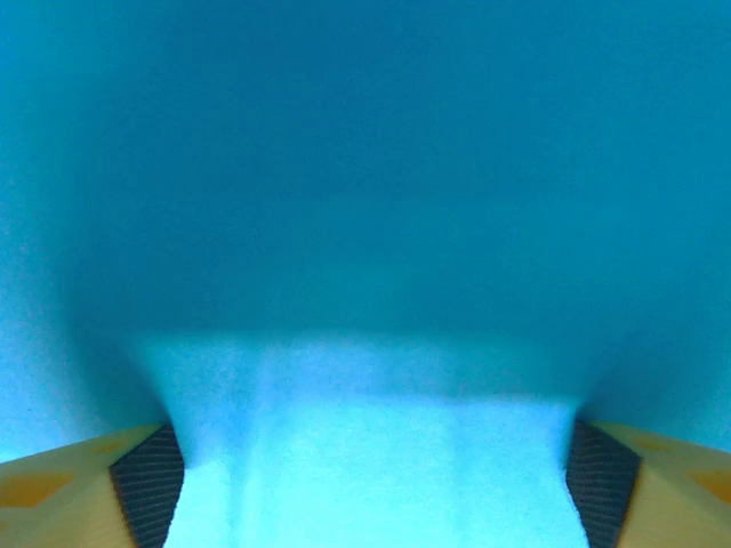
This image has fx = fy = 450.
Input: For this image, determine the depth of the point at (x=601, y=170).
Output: 6.5cm.
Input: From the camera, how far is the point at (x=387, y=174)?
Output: 6.6cm.
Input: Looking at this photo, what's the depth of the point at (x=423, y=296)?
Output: 7.5cm.
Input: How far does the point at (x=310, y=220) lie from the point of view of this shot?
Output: 6.9cm.
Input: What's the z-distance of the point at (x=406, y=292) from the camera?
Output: 7.4cm.
